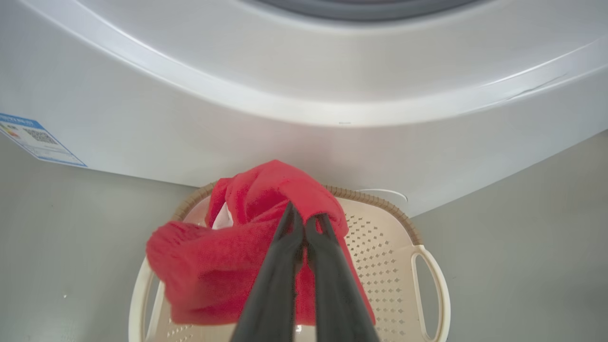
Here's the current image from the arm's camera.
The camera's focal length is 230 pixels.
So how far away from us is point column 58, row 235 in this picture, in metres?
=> 0.284 m
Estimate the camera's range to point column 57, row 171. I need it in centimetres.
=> 31.5 cm
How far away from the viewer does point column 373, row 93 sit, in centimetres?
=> 19.3 cm
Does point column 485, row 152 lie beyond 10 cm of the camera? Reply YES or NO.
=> YES
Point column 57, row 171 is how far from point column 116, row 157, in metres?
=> 0.112 m
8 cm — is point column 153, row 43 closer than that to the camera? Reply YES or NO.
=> NO
